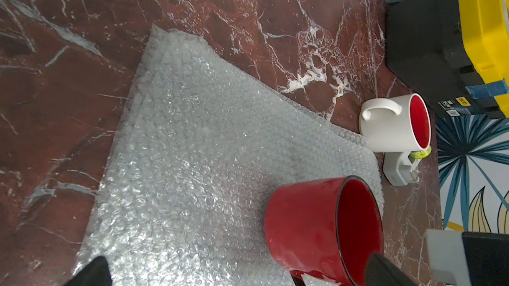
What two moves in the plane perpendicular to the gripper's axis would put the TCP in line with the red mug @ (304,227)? Right: 0.061 m, down: 0.099 m
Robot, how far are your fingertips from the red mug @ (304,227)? About 0.155 m
